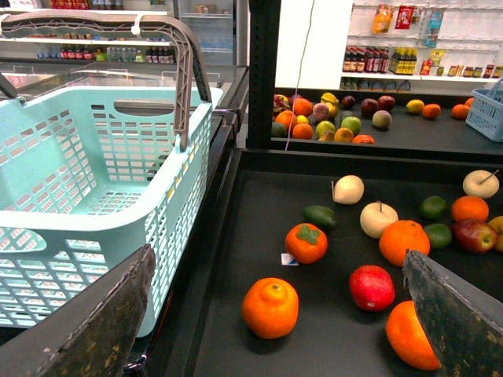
**Determine if the end effector, advanced 60 cm along its pointing direction, would still be short of the handle seen at [44, 21]. Return a boolean.**
false

**For alignment with the handle seen at [44, 21], how much vertical motion in the tool frame does the gripper need in cm?**
up by 6.2 cm

**If you want to line up with the handle seen at [44, 21], is it a left or a right move?**
left

